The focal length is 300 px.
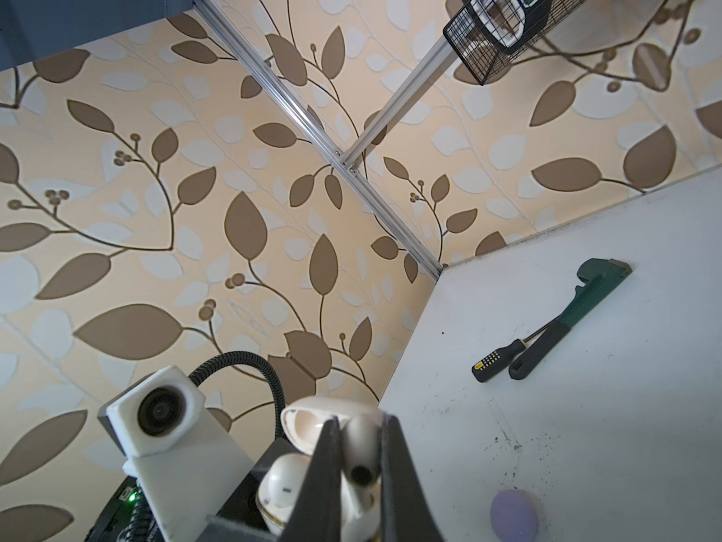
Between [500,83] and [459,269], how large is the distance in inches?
17.10

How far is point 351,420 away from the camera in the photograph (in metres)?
0.090

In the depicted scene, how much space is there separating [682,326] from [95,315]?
33.49 inches

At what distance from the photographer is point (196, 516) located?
0.533 feet

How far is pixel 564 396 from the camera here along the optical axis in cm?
39.8

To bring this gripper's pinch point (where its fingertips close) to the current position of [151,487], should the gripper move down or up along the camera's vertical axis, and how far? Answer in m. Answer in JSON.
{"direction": "down", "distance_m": 0.051}

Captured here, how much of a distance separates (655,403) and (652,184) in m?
0.403

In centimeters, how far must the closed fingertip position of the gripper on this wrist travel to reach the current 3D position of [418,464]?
48.2

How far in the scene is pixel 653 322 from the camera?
0.378 m

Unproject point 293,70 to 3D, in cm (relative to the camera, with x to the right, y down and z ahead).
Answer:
(-17.7, -49.4, 78.4)

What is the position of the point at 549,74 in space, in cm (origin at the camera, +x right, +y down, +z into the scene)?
(32.0, -31.3, 51.0)

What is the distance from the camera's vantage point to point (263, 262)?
0.707m

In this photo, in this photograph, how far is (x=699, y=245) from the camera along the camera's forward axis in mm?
399

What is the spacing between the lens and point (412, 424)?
1.876 feet

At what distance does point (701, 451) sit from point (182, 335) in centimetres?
72.2

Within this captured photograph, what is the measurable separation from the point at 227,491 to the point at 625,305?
0.508 m

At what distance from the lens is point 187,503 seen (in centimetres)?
16.0

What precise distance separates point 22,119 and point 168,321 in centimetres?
42.1

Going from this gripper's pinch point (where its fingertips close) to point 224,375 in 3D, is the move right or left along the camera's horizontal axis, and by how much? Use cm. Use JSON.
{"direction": "left", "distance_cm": 27.1}

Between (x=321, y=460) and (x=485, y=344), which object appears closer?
(x=321, y=460)

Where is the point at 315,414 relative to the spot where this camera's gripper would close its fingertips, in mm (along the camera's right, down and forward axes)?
(-17, 5, 26)

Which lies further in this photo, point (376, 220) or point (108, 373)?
point (376, 220)

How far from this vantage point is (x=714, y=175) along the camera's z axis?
44.9 centimetres

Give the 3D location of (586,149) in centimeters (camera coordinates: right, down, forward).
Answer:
(41.5, -21.0, 55.6)

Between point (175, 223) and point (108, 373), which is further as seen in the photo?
point (175, 223)

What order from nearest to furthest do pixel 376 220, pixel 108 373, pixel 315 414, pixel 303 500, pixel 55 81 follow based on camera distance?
1. pixel 303 500
2. pixel 315 414
3. pixel 108 373
4. pixel 55 81
5. pixel 376 220

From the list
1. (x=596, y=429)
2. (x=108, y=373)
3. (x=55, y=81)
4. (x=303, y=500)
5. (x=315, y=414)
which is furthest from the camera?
(x=55, y=81)
